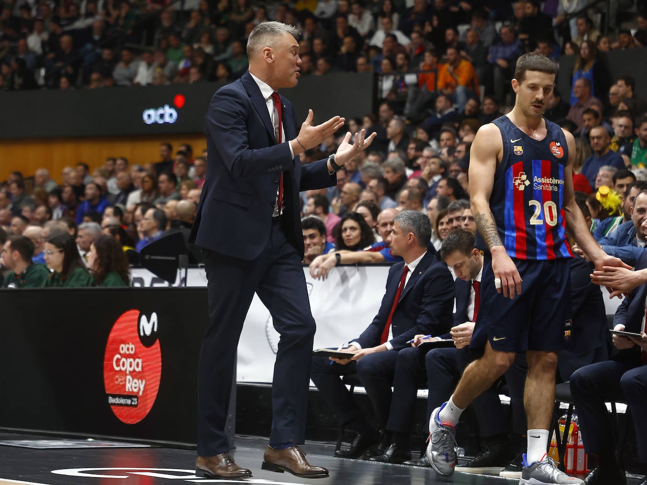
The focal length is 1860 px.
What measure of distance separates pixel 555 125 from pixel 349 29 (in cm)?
2225

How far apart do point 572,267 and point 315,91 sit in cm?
2065

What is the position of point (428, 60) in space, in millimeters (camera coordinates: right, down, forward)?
(1571, -2737, 27960)

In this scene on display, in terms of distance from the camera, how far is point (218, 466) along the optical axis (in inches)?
333

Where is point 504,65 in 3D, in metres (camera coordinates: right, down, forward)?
(2.60, -2.53, 26.70)

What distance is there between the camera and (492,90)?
26.9m

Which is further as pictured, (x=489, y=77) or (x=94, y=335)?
(x=489, y=77)

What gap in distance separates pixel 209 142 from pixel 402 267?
14.0 ft

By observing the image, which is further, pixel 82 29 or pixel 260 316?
pixel 82 29

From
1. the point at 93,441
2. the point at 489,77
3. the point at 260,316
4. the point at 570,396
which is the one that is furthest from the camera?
the point at 489,77

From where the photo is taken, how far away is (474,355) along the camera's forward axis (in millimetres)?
11129

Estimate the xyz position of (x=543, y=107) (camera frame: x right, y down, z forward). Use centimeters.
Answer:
(109, -67, 925)

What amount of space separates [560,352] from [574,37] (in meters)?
16.2

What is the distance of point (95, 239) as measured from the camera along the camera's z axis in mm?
15930

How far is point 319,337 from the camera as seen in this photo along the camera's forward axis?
47.9 ft

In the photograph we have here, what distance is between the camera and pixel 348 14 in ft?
106

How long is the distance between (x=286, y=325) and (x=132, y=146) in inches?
1127

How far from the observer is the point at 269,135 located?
877 centimetres

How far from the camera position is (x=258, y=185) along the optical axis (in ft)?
28.1

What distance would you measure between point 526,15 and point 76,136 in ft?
43.9

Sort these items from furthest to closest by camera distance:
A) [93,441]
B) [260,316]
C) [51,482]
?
[260,316] > [93,441] > [51,482]

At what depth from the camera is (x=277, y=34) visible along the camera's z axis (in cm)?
865

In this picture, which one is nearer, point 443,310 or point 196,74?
point 443,310
